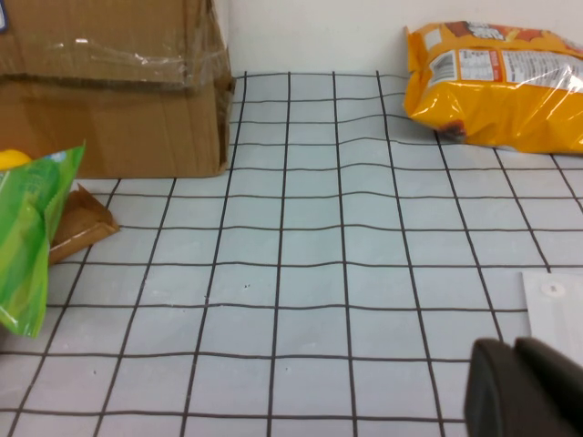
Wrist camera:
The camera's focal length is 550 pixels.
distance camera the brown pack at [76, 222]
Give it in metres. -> approximately 0.430 m
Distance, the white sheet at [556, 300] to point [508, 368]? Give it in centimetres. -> approximately 33.6 cm
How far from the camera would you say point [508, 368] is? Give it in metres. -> approximately 0.099 m
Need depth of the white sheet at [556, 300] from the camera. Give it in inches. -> approximately 15.7 in
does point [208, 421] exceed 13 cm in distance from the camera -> yes
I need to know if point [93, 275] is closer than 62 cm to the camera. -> yes
